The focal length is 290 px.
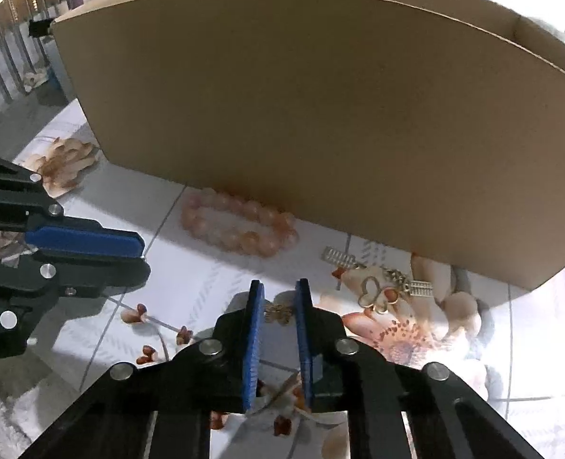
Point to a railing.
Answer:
(12, 3)

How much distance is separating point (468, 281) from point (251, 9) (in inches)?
6.06

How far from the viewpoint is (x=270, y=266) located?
0.139m

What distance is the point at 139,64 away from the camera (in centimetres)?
9.9

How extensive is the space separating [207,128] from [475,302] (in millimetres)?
155

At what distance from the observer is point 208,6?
2.77 inches

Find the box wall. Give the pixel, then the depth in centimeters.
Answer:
[345, 121], 9.2 centimeters

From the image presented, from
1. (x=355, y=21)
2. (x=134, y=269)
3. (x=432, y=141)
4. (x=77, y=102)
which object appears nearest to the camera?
(x=355, y=21)

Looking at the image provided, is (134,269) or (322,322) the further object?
(134,269)

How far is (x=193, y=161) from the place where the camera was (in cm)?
14.5

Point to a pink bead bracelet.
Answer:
(237, 226)

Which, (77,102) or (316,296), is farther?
(77,102)

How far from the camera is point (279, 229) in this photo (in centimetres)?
14.5

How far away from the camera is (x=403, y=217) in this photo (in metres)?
0.121

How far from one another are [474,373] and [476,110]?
0.113 m

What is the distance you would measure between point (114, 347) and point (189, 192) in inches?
3.82

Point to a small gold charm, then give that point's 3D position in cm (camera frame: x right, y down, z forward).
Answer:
[278,312], at (-0.2, 3.7, 12.6)

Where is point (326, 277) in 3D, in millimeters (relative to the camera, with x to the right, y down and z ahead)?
(21, 22, 135)

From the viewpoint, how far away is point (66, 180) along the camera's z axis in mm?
176

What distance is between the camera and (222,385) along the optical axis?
67 millimetres

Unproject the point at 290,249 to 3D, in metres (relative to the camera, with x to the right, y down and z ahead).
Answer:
(0.004, 0.010, 0.144)
